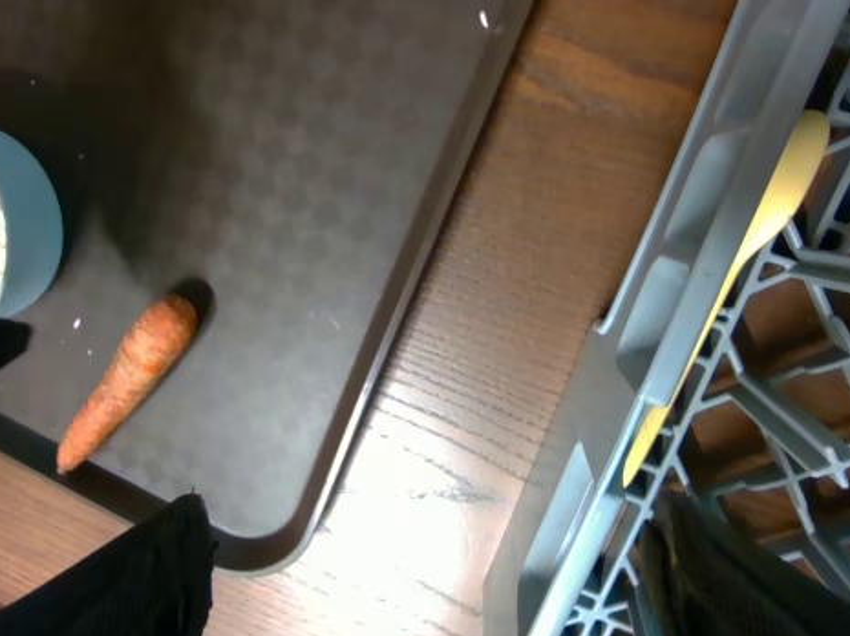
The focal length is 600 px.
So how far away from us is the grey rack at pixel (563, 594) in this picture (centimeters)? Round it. Approx. 18cm
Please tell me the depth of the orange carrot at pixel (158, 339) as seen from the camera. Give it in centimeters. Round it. Approx. 28cm
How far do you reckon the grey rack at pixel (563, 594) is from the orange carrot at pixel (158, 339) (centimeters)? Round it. Approx. 21cm
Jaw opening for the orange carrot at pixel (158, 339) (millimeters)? Approx. 21mm
